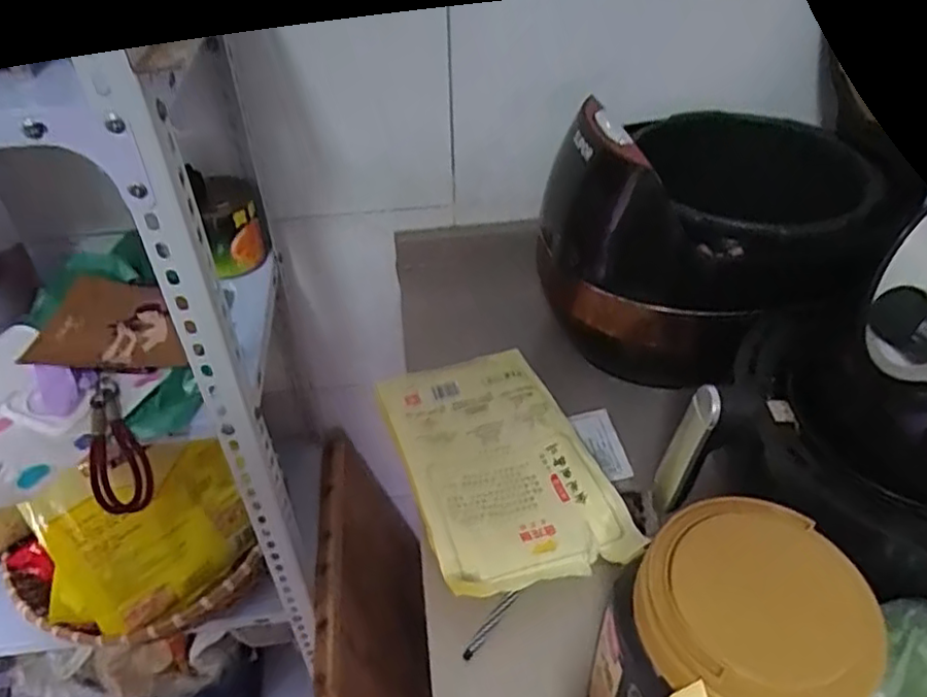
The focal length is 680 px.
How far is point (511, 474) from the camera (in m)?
0.62
